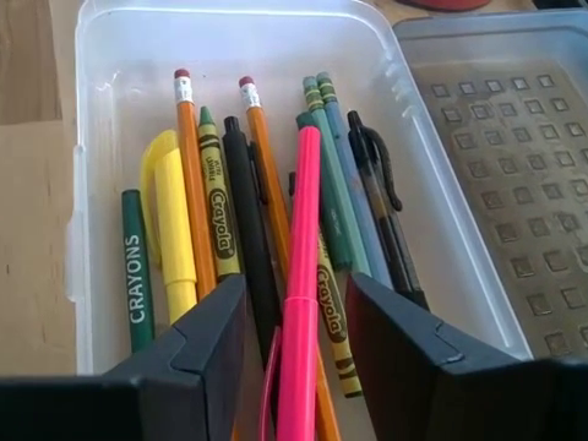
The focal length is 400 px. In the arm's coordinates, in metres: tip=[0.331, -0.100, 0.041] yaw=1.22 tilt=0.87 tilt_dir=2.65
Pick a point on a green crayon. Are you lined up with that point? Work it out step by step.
Green crayon: pixel (217, 195)
Spot straight below the gripper: (267, 325)
Gap right in the image: about -0.020 m
Gap up in the image: about 0.050 m
Image right, in the arm's axes = (cos(yaw), sin(yaw)) = (cos(1.22), sin(1.22)) = (0.344, 0.939)
Image up, in the arm's axes = (-sin(yaw), cos(yaw)) = (-0.939, 0.344)
Move = gap right * image right + gap up * image up = -0.020 * (0.344, 0.939) + 0.050 * (-0.939, 0.344) = (-0.054, -0.002) m
Goal = tip + move = (0.331, -0.100) + (-0.054, -0.002) = (0.277, -0.102) m
Length of the move = sqrt((-0.054)^2 + (-0.002)^2) = 0.054 m
Lined up (within 0.02 m)? 0.054 >= 0.02, so no
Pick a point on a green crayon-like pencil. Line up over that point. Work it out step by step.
Green crayon-like pencil: pixel (135, 249)
Spot straight below the gripper: (267, 325)
Gap right in the image: about -0.049 m
Gap up in the image: about 0.026 m
Image right, in the arm's axes = (cos(yaw), sin(yaw)) = (cos(1.22), sin(1.22)) = (0.344, 0.939)
Image up, in the arm's axes = (-sin(yaw), cos(yaw)) = (-0.939, 0.344)
Move = gap right * image right + gap up * image up = -0.049 * (0.344, 0.939) + 0.026 * (-0.939, 0.344) = (-0.041, -0.037) m
Goal = tip + move = (0.331, -0.100) + (-0.041, -0.037) = (0.290, -0.137) m
Length of the move = sqrt((-0.041)^2 + (-0.037)^2) = 0.055 m
Lined up before the move (within 0.02 m)? 0.055 >= 0.02, so no
